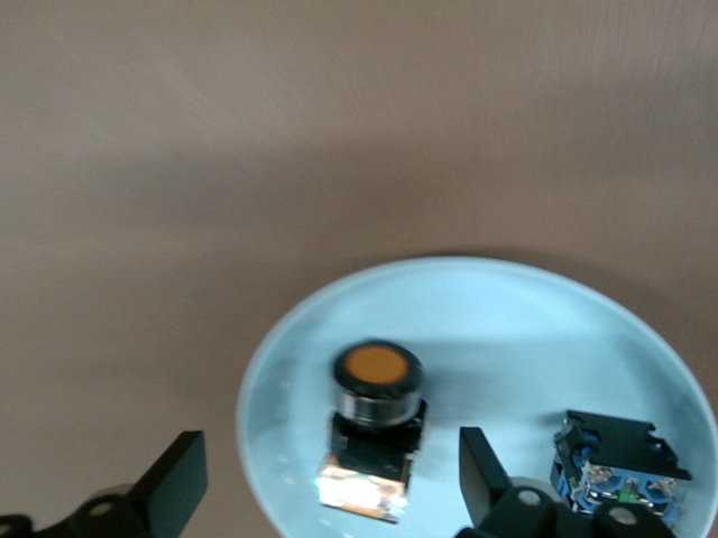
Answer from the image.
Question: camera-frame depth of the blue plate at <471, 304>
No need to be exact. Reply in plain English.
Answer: The camera is 16 cm from the blue plate at <471, 304>.

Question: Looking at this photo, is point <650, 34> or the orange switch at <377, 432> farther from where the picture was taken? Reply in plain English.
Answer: The farther one is the orange switch at <377, 432>.

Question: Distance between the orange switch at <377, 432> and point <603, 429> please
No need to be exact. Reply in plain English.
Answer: They're about 8 cm apart.

